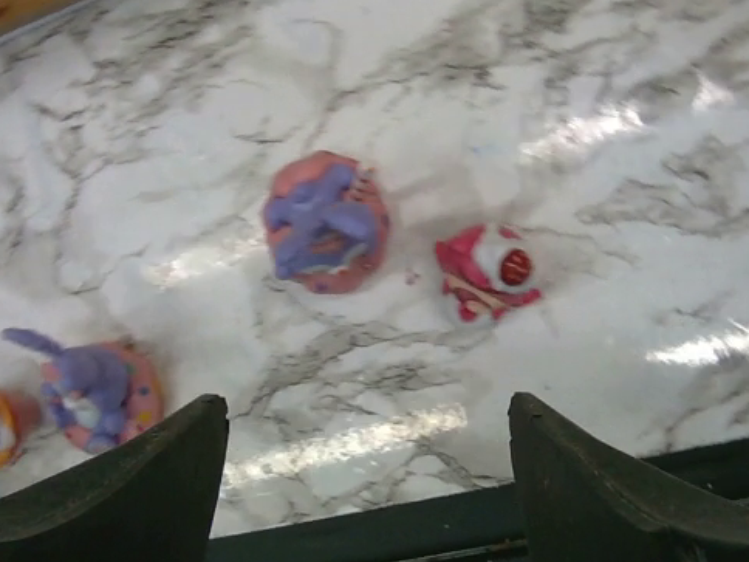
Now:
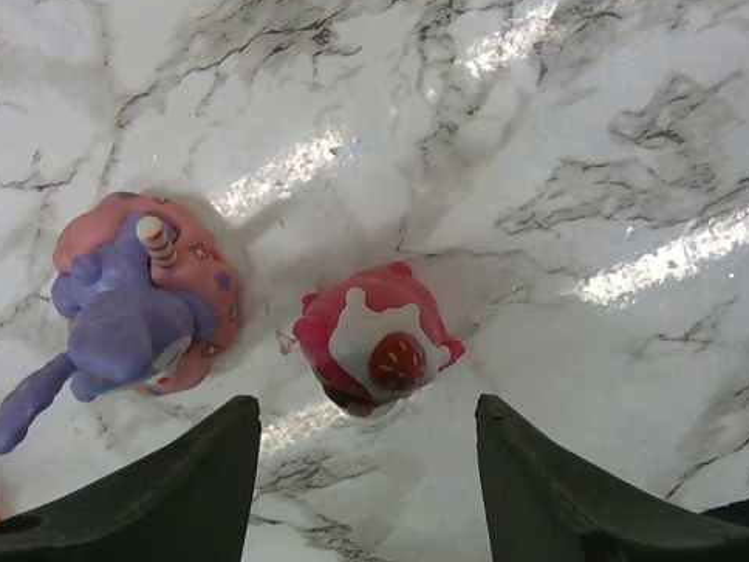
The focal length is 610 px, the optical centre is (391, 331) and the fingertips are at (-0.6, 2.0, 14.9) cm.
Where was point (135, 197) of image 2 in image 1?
[335, 155]
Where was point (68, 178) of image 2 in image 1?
[284, 138]
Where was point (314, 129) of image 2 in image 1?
[463, 133]
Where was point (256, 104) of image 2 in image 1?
[427, 110]
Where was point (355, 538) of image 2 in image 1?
[429, 434]
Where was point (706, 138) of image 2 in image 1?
[724, 179]
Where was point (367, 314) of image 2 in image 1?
[500, 237]
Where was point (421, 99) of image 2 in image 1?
[540, 125]
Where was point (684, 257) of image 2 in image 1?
[700, 257]
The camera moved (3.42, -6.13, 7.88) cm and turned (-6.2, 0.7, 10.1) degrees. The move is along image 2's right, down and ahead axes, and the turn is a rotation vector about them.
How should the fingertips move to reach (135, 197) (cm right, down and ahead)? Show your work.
Same point in image 1: (335, 155)
Lens distortion: small
Without the rotation = (335, 155) rotated by (6.2, -0.7, -10.1) degrees = (288, 95)
Shift in x = 288 - 135 = 153 px
Pixels from centre = 288 - 391 = -103 px
Depth = (focal length · move right - pixels from centre · move ahead) / shift = (610 · 3.42 - (-103) · 7.88) / 153 = (2086.2 - (-811.64)) / 153 = 2897.84 / 153 = 18.9 cm
Right of the camera = (x - centre x) · depth / focal length = (135 - 391) · 18.9 / 610 = -7.9 cm
Down from the camera = (y - centre y) · depth / focal length = (197 - 331) · 18.9 / 610 = -4.2 cm
From the fingertips = (right, down, depth) - fingertips = (-7.9, -4.2, 18.9) - (-0.6, 2.0, 14.9) = (-7.3, -6.2, 4.0) cm
Between the fingers? no
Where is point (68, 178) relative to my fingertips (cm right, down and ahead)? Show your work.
Same point in image 1: (284, 138)
Lens distortion: small
Without the rotation = (284, 138) rotated by (6.2, -0.7, -10.1) degrees = (232, 86)
Shift in x = 232 - 68 = 164 px
Pixels from centre = 232 - 391 = -159 px
Depth = (focal length · move right - pixels from centre · move ahead) / shift = (610 · 3.42 - (-159) · 7.88) / 164 = (2086.2 - (-1252.92)) / 164 = 3339.12 / 164 = 20.4 cm
Right of the camera = (x - centre x) · depth / focal length = (68 - 391) · 20.4 / 610 = -10.8 cm
Down from the camera = (y - centre y) · depth / focal length = (178 - 331) · 20.4 / 610 = -5.1 cm
From the fingertips = (right, down, depth) - fingertips = (-10.8, -5.1, 20.4) - (-0.6, 2.0, 14.9) = (-10.2, -7.1, 5.5) cm
Between the fingers? no
